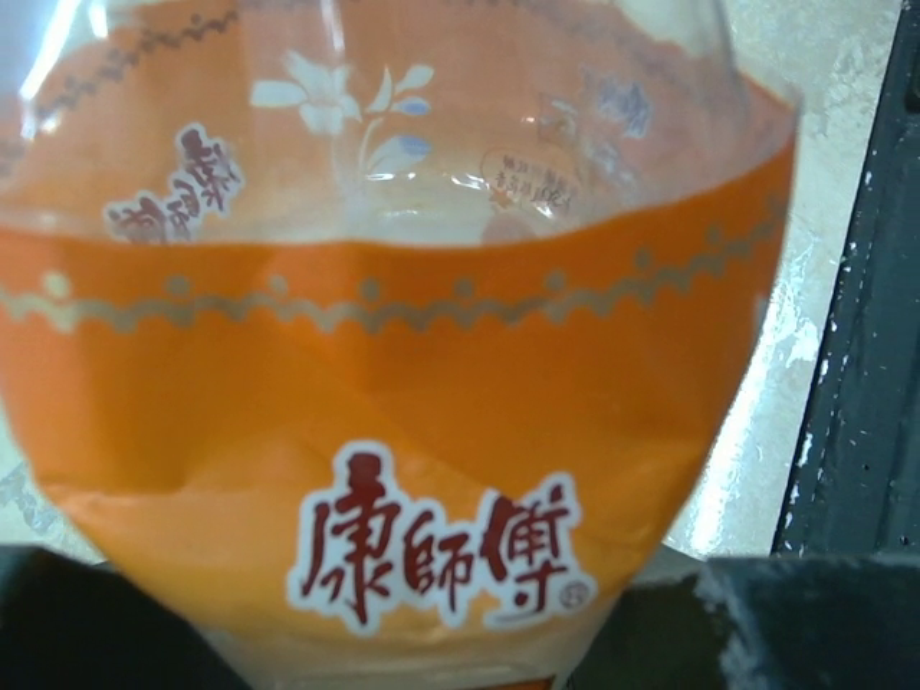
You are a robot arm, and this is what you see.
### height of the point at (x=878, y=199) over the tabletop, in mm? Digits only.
0

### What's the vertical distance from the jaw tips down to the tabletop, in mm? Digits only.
173

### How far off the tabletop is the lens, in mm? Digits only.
318

